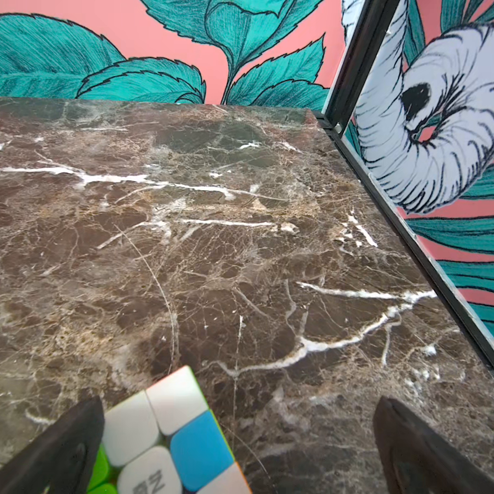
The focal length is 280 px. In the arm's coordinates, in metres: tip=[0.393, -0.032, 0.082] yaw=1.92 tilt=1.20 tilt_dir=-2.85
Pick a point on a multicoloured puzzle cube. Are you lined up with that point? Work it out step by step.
Multicoloured puzzle cube: at (174, 427)
Going straight down, the gripper lands at: (220, 449)
Error right in the image ≈ -0.022 m
Error up in the image ≈ -0.003 m
Image right, in the arm's axes = (cos(yaw), sin(yaw)) = (cos(1.92), sin(1.92)) = (-0.342, 0.940)
Image up, in the arm's axes = (-sin(yaw), cos(yaw)) = (-0.940, -0.342)
Move = error right · image right + error up · image up = -0.022 · (-0.342, 0.940) + (-0.003) · (-0.940, -0.342) = (0.010, -0.020) m
Goal = tip + move = (0.393, -0.032) + (0.010, -0.020) = (0.403, -0.052) m
Length of the move = √(0.010² + (-0.020)²) = 0.022 m
Lined up (within 0.02 m)? 0.022 ≥ 0.02, so no
